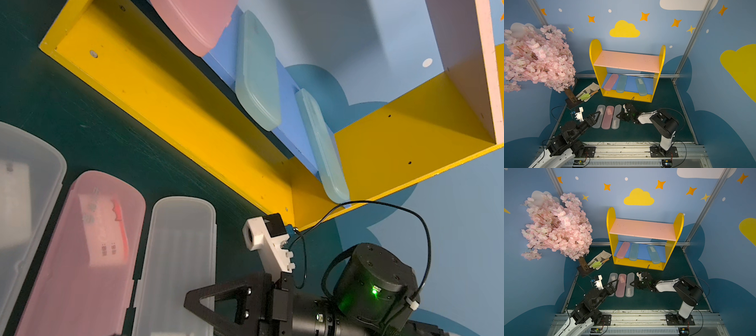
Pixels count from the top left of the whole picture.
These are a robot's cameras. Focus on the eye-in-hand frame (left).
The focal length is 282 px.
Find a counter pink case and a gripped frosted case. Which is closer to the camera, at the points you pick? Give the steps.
Counter pink case: at (82, 253), depth ~ 25.8 cm
Gripped frosted case: at (179, 248), depth ~ 34.6 cm
Depths: 25.8 < 34.6
Closer: counter pink case
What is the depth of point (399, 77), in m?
0.783
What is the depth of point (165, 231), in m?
0.341
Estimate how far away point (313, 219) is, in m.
0.603
